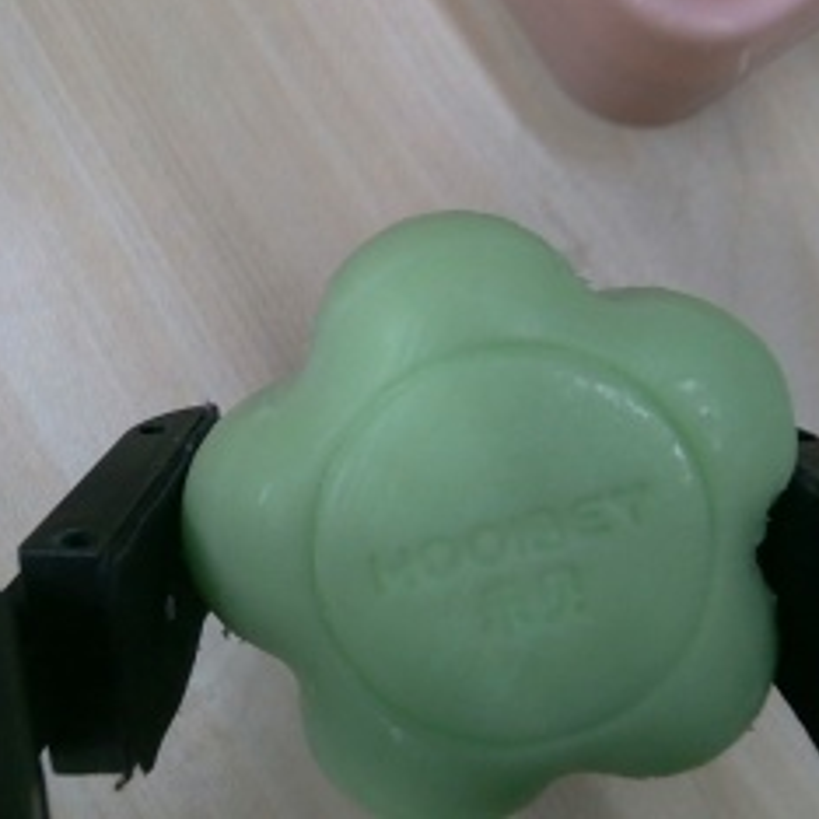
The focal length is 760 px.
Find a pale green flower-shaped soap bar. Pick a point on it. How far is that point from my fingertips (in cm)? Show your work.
Where the fingertips would meet: at (447, 442), depth ≈ 11.2 cm
Pale green flower-shaped soap bar: at (477, 502), depth ≈ 6.8 cm
Ahead = object depth - fingertip depth = 6.8 - 11.2 = -4.4 cm
Right of the fingertips ≈ -0.1 cm
Down from the fingertips ≈ 0.3 cm
Total distance = √(ahead² + right² + down²) = √((-4.4)² + (-0.1)² + 0.3²) = 4.4 cm
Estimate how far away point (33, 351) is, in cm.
15.1
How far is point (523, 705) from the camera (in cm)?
7.1
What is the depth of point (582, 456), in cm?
6.8
